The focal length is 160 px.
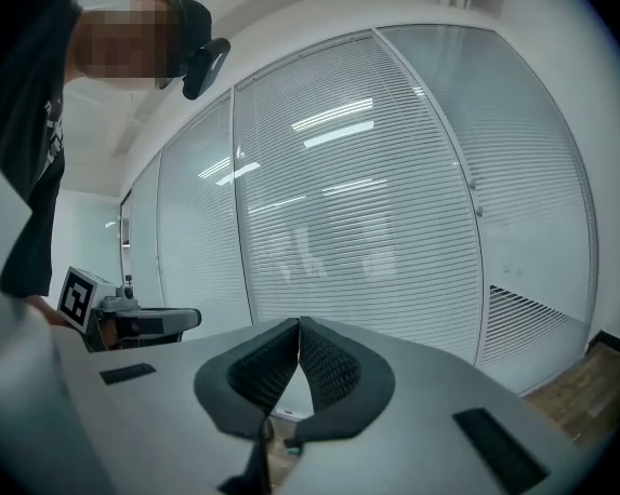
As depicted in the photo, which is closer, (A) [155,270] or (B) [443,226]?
(B) [443,226]

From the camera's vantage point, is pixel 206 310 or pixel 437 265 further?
pixel 206 310

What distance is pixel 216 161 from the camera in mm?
973

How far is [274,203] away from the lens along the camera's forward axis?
2.746ft

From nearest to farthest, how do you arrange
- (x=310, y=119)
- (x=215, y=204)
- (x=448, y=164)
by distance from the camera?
(x=448, y=164)
(x=310, y=119)
(x=215, y=204)

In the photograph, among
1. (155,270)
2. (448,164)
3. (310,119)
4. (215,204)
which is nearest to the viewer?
(448,164)

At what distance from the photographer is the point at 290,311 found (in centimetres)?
82.9

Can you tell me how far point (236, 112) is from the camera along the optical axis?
3.047 ft

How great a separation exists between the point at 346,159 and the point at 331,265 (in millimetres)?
503

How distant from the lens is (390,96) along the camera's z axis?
0.596 metres

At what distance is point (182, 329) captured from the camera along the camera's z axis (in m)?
0.153

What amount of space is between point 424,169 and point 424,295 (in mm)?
537

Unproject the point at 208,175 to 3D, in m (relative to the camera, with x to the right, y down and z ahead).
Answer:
(-0.739, -0.519, 1.001)

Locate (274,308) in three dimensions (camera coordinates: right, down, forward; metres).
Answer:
(-0.193, 0.337, 0.859)

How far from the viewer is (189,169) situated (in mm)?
1088

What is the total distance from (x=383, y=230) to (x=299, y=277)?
1.469ft

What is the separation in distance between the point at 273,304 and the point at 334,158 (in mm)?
821

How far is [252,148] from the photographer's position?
878 mm

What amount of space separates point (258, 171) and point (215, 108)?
0.925 metres

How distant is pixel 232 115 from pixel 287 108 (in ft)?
1.586

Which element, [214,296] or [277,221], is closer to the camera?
[277,221]

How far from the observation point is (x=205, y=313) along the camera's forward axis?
1041 millimetres

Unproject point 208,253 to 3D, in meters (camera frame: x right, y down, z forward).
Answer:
(-0.691, 0.047, 1.001)
